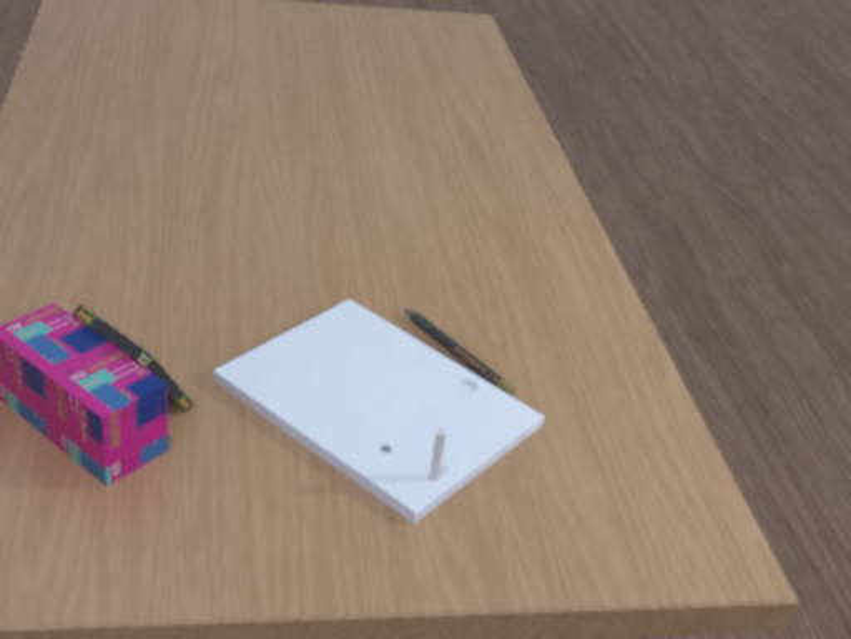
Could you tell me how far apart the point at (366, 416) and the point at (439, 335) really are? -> 12.1 cm
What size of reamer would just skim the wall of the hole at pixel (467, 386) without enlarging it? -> 1.5 cm
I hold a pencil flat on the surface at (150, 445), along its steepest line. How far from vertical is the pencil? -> 0 degrees
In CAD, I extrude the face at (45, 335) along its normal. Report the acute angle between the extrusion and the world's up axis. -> 0 degrees
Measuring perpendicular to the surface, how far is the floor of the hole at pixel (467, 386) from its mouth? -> 0.3 cm
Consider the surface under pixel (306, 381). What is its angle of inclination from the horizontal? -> 0 degrees
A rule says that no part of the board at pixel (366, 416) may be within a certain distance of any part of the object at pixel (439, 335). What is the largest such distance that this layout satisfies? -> 0.4 cm
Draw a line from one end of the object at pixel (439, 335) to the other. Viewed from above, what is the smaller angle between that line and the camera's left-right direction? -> 50 degrees
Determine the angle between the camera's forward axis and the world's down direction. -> 55 degrees
